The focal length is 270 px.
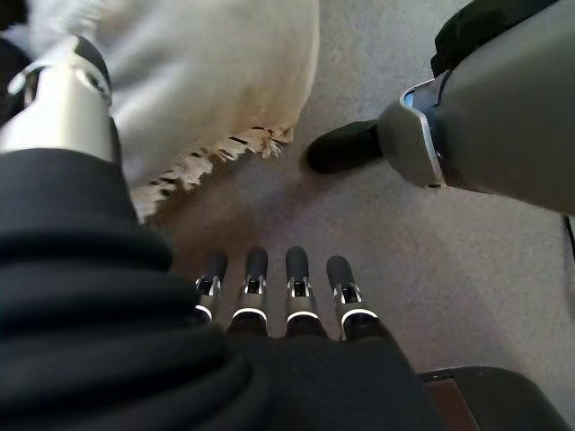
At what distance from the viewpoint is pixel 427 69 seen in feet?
1.137

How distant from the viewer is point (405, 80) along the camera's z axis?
0.351 meters

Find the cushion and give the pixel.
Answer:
(207, 81)
